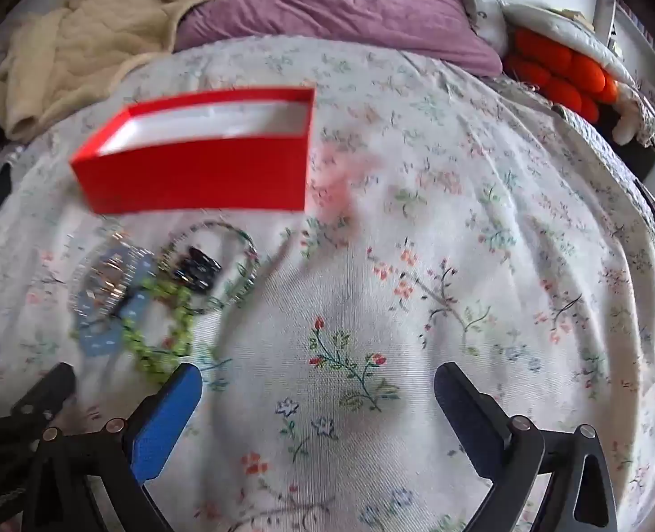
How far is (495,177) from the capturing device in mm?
225

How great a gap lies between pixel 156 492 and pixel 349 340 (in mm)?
120

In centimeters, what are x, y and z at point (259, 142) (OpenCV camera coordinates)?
(-3.6, -6.8, 13.7)

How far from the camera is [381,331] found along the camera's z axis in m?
0.130

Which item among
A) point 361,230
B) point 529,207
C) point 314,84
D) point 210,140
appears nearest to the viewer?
point 210,140

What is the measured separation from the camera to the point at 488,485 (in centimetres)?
8.1

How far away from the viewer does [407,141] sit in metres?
0.241

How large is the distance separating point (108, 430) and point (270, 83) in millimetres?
380

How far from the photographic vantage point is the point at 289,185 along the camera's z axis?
0.534ft

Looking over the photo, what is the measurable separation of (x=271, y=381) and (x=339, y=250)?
0.260ft

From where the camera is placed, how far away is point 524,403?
0.105 metres

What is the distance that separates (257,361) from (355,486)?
73 millimetres

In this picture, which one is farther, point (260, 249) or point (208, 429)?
point (260, 249)

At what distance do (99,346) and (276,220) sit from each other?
0.441 feet

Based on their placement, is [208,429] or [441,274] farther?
[441,274]

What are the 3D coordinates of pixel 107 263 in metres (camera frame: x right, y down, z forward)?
(-0.147, -0.005, 0.143)

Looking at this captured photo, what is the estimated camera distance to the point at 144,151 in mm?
133

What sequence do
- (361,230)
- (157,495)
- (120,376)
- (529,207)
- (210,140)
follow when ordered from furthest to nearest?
(529,207) > (361,230) > (210,140) > (120,376) > (157,495)

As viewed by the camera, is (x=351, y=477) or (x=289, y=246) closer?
(x=351, y=477)

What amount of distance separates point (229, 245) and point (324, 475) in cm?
13.2

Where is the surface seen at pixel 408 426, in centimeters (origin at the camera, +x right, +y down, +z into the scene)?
(3.6, 6.9, 10.2)

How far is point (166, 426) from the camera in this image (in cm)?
6.8

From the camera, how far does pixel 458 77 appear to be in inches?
13.26
